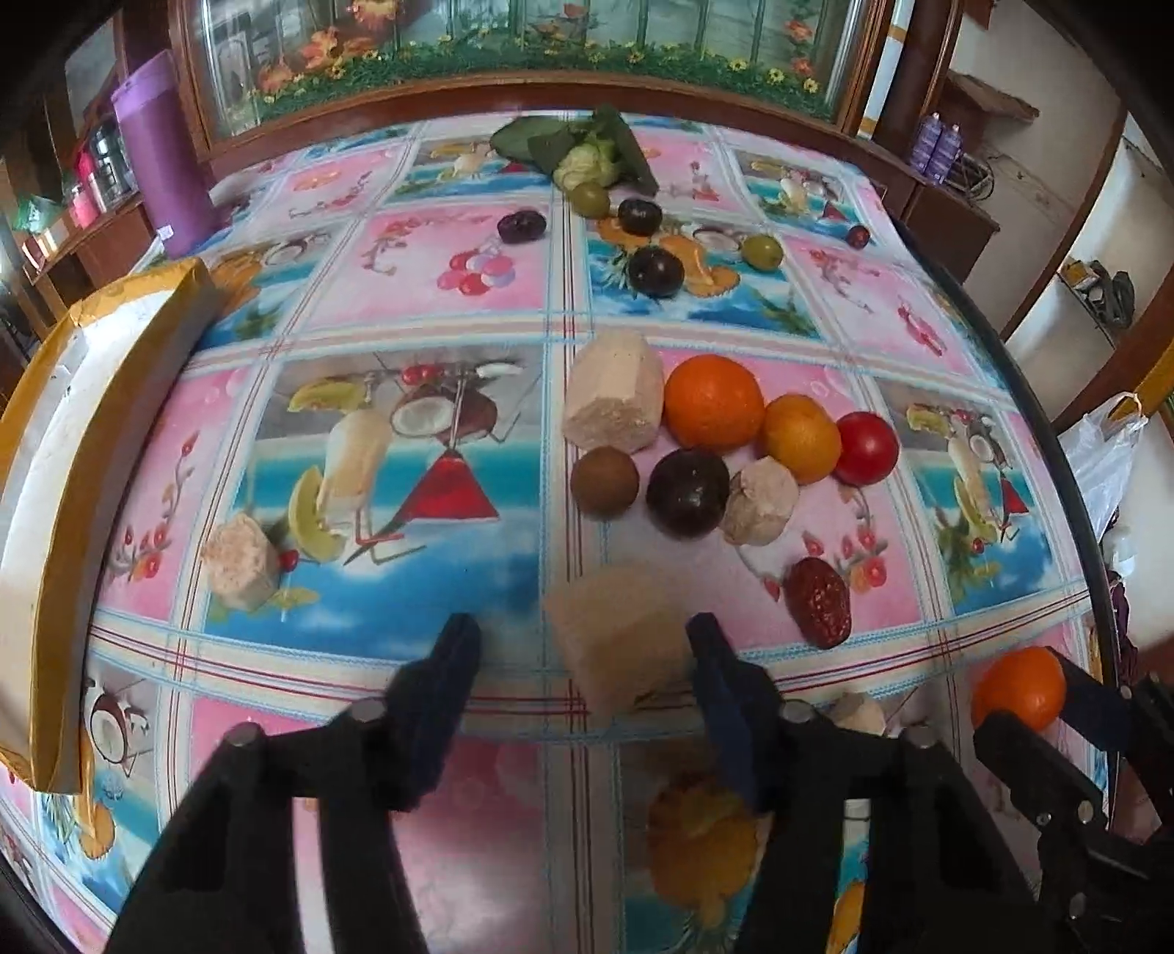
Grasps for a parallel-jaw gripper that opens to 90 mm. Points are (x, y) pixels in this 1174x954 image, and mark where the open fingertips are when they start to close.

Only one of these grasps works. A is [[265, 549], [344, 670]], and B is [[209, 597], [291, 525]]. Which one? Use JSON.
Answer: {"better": "B", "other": "finger_hits_object"}

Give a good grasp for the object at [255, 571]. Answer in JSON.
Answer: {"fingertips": [[217, 630], [283, 506]]}

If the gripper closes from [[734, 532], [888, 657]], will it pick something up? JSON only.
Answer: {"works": false, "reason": "blocked"}

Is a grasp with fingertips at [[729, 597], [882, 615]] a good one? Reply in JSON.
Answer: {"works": true}

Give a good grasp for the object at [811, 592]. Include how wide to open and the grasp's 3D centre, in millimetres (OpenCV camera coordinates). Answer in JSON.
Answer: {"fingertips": [[763, 619], [853, 595]], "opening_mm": 38, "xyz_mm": [76, 33, 131]}

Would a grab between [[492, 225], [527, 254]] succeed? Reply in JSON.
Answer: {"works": true}

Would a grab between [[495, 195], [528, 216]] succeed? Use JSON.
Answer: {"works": false, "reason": "misses"}

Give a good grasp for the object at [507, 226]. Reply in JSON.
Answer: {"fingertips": [[475, 247], [560, 222]]}

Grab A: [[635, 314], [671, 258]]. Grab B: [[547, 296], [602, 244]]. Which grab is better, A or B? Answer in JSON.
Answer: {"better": "A", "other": "misses"}

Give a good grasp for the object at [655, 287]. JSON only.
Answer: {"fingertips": [[618, 262], [689, 305]]}

